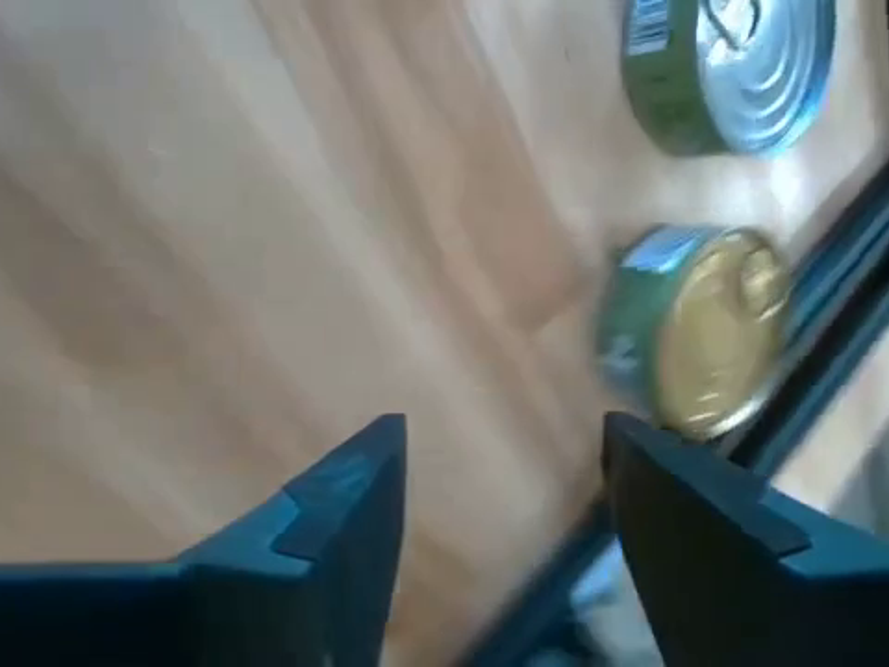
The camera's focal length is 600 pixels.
Distance and direction, both horizontal and vertical, from the gripper's aim to the silver-lidded tin at (726, 58)?
1) right 8.3 cm / up 7.3 cm
2) right 8.3 cm / down 7.3 cm
3) left 8.3 cm / down 7.3 cm
4) left 8.3 cm / up 7.3 cm
Answer: 1
What's the distance from the claw tips to the gold-lidded tin at (693, 312)?
1) 8.3 cm
2) 15.2 cm
Answer: 2
Along the tool's pointing axis, how far past the tip is the silver-lidded tin at (726, 58)?
1) 55.6 cm
2) 114.0 cm
3) 13.2 cm
4) 27.1 cm
Answer: 3
